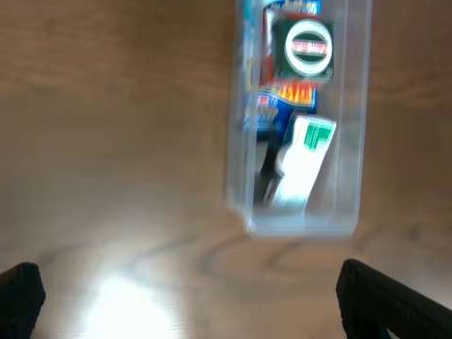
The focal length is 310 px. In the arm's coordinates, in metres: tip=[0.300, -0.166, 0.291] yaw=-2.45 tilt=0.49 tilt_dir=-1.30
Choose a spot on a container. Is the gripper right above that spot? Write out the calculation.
Container: pixel (337, 209)
Spot straight below the gripper: (131, 190)
Offset right in the image ≈ 0.234 m
Offset up in the image ≈ -0.018 m
Image right, in the arm's axes = (cos(yaw), sin(yaw)) = (cos(-2.45), sin(-2.45)) = (-0.770, -0.638)
Image up, in the arm's axes = (-sin(yaw), cos(yaw)) = (0.638, -0.770)
Move = offset right × image right + offset up × image up = 0.234 × (-0.770, -0.638) + (-0.018) × (0.638, -0.770) = (-0.192, -0.135) m
New position = tip + move = (0.300, -0.166) + (-0.192, -0.135) = (0.108, -0.301) m
Length of the move = √((-0.192)² + (-0.135)²) = 0.235 m
Lined up (within 0.02 m)? 0.235 ≥ 0.02, so no
